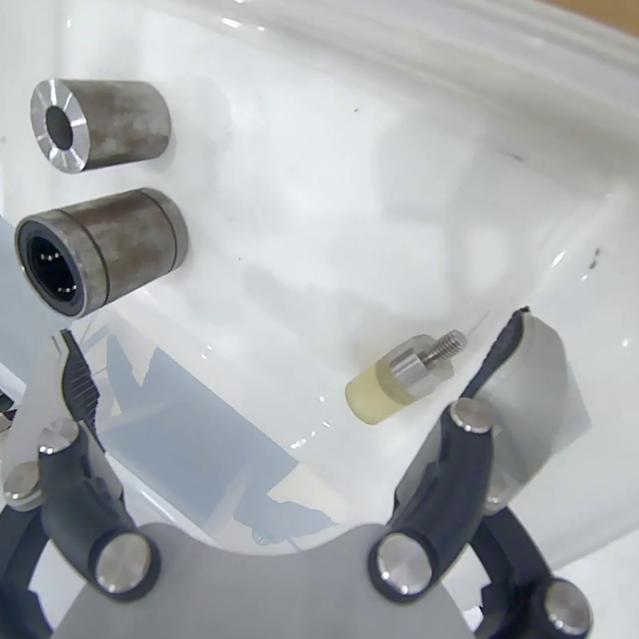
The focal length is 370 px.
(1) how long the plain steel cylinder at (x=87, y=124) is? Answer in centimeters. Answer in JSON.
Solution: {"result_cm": 6}
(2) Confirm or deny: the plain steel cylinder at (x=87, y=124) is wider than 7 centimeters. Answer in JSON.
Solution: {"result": false}
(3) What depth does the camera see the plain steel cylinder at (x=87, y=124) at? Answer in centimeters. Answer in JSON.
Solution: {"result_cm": 15}
